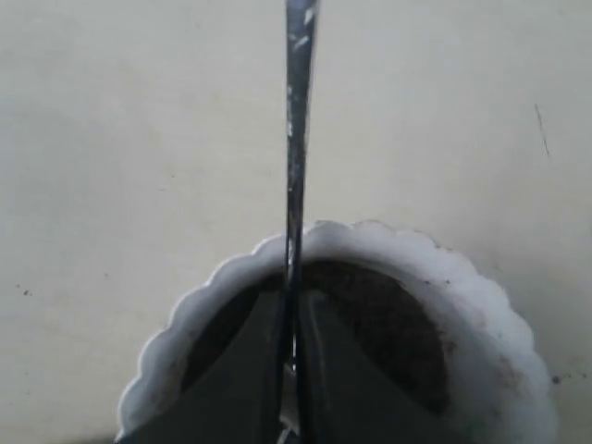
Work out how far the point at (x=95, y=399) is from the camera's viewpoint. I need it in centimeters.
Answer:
19.7 cm.
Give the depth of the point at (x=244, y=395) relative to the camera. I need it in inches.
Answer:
2.8 in.
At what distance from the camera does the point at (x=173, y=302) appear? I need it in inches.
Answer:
8.0 in.
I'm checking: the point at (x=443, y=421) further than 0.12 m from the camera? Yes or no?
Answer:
Yes.
